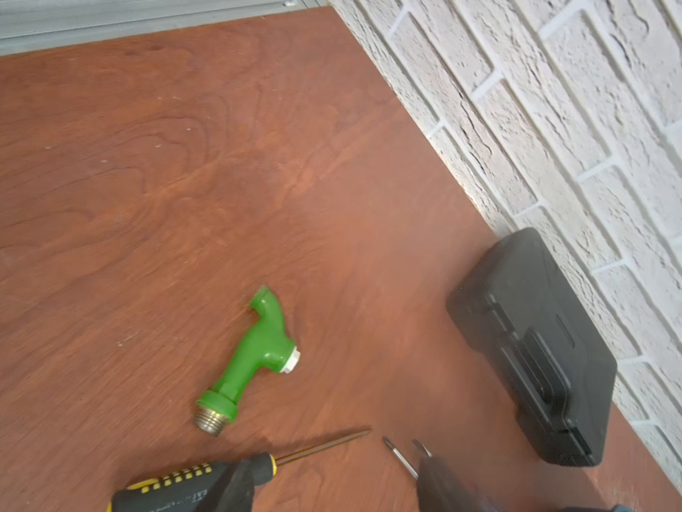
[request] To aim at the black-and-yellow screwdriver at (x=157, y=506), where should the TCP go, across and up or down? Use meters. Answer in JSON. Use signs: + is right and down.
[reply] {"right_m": -0.100, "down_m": 0.090}
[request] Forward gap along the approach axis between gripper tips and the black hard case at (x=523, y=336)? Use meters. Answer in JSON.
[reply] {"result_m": 0.234}
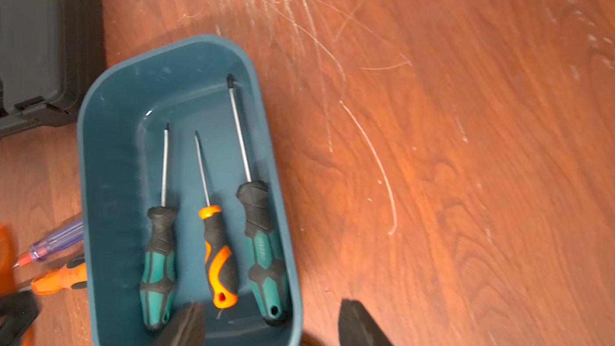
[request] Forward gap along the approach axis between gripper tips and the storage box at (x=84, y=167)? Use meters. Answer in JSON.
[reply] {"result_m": 0.155}
